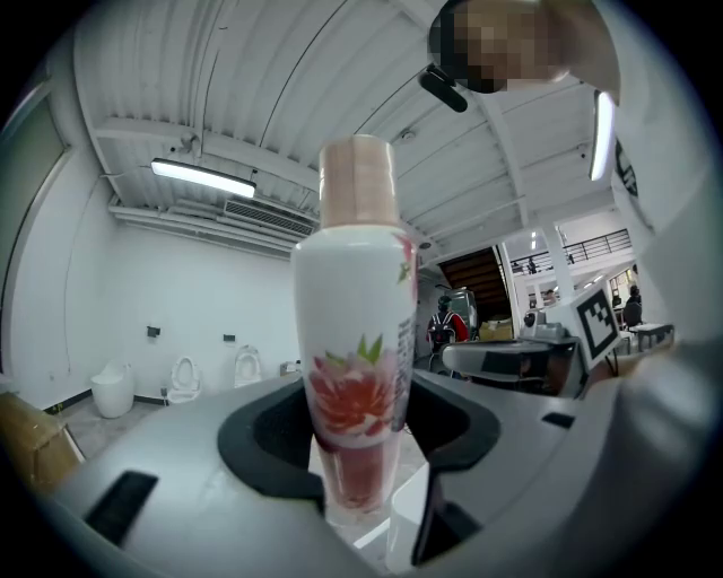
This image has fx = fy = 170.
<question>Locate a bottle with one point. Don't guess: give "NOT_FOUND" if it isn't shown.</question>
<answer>x=355, y=329</answer>
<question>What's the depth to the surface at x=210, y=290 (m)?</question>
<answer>Approximately 2.16 m</answer>
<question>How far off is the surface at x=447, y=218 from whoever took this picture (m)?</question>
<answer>Approximately 2.52 m</answer>
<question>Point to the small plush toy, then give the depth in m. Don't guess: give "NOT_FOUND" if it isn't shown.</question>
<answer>NOT_FOUND</answer>
